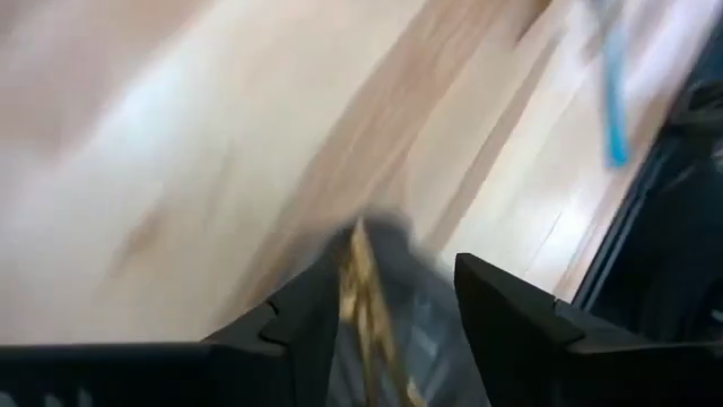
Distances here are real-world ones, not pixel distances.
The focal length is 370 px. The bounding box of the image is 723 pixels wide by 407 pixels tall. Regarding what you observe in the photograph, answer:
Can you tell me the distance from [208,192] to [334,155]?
73mm

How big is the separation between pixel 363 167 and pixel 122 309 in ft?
0.480

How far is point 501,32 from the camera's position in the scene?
26.3 centimetres

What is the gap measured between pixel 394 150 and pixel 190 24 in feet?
0.430

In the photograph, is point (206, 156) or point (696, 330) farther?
point (696, 330)

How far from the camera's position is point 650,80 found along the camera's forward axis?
335mm

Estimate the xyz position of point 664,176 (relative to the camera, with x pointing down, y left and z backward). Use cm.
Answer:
(-2.9, -29.0, -35.0)

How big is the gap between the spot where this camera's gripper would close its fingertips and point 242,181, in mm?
121

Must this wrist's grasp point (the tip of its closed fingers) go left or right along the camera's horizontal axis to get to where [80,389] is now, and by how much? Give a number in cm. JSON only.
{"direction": "left", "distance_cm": 3.8}

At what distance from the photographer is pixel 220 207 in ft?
0.633

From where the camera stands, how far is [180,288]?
0.187m

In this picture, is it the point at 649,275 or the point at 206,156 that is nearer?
the point at 206,156

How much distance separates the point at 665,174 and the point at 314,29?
355mm

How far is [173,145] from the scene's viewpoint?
18.3 cm

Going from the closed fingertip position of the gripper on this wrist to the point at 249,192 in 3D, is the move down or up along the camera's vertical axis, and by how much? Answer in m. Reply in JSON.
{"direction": "up", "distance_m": 0.027}

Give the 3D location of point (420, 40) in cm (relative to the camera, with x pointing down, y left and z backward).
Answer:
(-10.9, -3.6, -23.7)

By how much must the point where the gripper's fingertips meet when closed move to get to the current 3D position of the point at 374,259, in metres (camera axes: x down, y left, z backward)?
(0.012, 0.004, -0.112)

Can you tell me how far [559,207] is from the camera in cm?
29.3

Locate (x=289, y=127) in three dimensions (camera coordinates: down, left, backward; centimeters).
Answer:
(-4.5, 4.2, -20.6)

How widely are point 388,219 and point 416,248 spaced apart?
2.8 centimetres

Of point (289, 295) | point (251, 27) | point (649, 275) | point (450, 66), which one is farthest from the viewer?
point (649, 275)

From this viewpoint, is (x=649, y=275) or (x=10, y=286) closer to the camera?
(x=10, y=286)

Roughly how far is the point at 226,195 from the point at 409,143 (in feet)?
0.381

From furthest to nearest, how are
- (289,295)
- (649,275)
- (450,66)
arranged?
(649,275) → (450,66) → (289,295)

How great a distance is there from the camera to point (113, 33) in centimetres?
17.2

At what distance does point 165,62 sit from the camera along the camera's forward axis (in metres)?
0.181

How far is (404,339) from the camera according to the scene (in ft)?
0.728
